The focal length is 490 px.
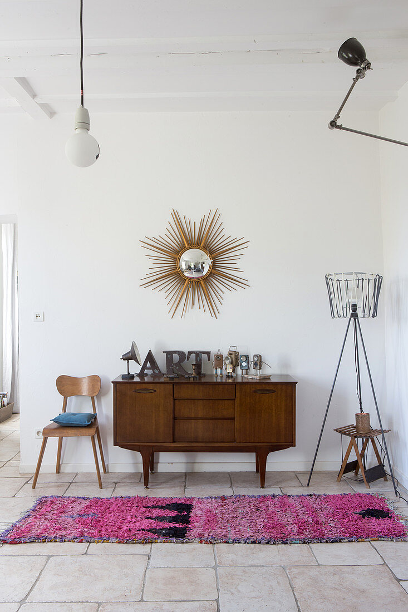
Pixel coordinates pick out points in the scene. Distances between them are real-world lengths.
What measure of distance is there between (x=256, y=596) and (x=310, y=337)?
2.07 m

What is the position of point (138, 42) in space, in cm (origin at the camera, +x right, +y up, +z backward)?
(-38, 154, -286)

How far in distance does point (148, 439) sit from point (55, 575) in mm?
1193

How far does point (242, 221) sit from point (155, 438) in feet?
5.87

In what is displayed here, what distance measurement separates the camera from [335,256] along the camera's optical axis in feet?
12.8

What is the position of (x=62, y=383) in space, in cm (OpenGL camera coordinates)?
(-110, -60, -379)

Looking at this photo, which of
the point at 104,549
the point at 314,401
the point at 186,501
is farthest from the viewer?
the point at 314,401

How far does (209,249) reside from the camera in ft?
12.8

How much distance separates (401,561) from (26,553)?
6.38ft

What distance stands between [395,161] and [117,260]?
2239mm

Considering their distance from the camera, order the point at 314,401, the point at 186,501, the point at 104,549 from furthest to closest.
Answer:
the point at 314,401 → the point at 186,501 → the point at 104,549

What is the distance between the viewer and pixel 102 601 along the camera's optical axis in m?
2.16

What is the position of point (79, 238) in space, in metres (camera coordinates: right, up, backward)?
(-0.99, 0.53, -3.89)

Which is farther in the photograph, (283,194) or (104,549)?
(283,194)

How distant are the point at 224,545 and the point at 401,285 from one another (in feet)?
7.12

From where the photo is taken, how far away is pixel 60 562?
2484 millimetres

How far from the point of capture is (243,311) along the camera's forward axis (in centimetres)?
388

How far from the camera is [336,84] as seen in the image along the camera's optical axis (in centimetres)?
346

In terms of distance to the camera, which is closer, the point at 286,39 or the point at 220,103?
the point at 286,39

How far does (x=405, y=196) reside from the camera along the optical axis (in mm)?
3467

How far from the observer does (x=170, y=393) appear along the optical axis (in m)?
3.46

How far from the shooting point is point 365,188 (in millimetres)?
3891

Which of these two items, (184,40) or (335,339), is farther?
(335,339)
